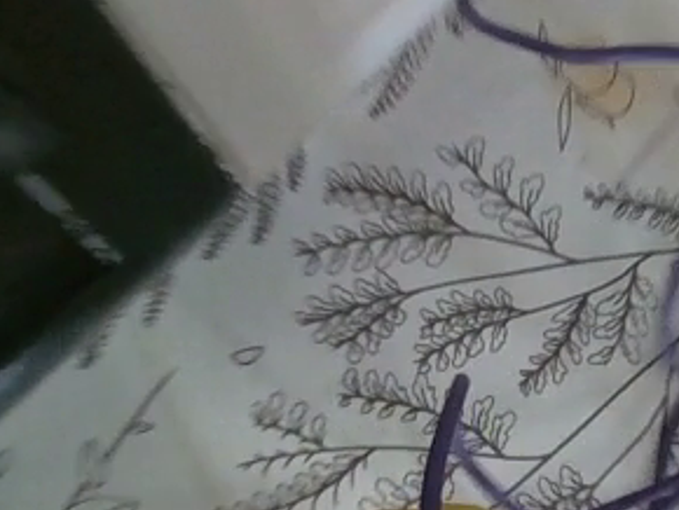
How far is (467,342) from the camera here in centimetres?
13.6

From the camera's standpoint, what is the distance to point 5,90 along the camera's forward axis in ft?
0.260

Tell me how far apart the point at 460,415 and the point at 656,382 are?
0.032 meters

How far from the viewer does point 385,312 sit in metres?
0.135

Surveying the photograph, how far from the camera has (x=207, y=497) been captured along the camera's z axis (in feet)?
0.427

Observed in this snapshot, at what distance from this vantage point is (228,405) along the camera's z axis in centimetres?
13.1

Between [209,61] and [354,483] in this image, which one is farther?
[354,483]

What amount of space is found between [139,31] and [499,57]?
71 mm

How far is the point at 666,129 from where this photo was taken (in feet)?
0.465

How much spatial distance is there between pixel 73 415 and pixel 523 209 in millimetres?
71

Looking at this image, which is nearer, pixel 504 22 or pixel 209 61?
pixel 209 61

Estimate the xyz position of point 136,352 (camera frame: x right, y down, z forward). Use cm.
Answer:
(-2.8, 1.3, 13.0)

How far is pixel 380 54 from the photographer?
10.5cm

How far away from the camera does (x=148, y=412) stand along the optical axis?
5.11 inches

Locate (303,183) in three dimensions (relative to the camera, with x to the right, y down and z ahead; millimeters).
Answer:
(-5, -11, 134)

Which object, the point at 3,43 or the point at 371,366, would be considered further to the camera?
the point at 371,366

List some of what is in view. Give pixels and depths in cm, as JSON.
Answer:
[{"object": "tabletop", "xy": [352, 291], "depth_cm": 13.4}]
